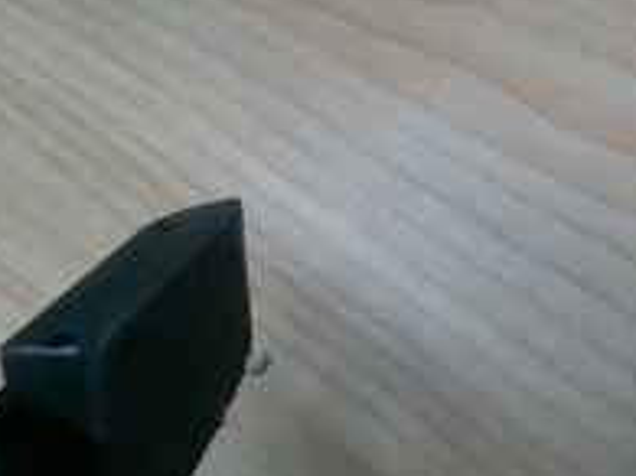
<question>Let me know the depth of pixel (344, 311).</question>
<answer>About 12.5 cm.</answer>
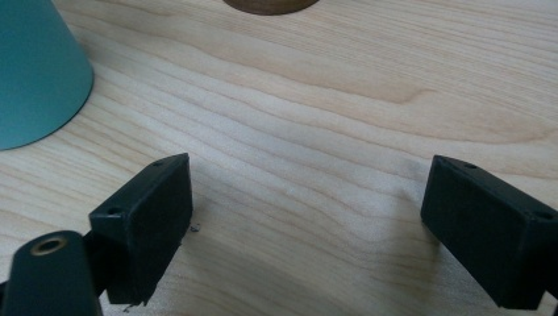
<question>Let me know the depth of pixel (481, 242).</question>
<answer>About 6.8 cm.</answer>
